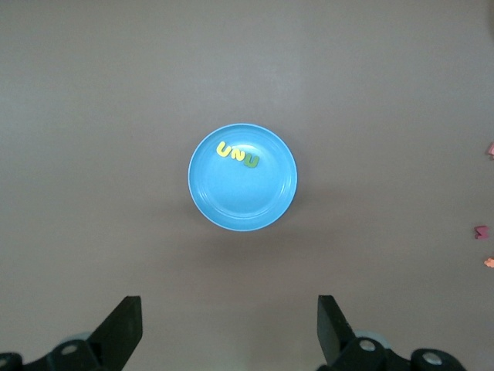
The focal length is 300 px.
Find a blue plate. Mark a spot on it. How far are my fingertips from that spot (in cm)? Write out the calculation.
Where the fingertips would meet: at (230, 302), depth: about 16.4 cm
Blue plate: at (231, 201), depth: about 56.8 cm
Forward = object depth - fingertip depth = 56.8 - 16.4 = 40.4 cm
Right of the fingertips: about -2.3 cm
Down from the fingertips: about -3.9 cm
Straight-line distance = sqrt(forward^2 + right^2 + down^2) = sqrt(40.4^2 + (-2.3)^2 + (-3.9)^2) = 40.7 cm
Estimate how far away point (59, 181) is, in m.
0.573
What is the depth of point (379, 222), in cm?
57.9
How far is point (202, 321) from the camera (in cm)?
62.4
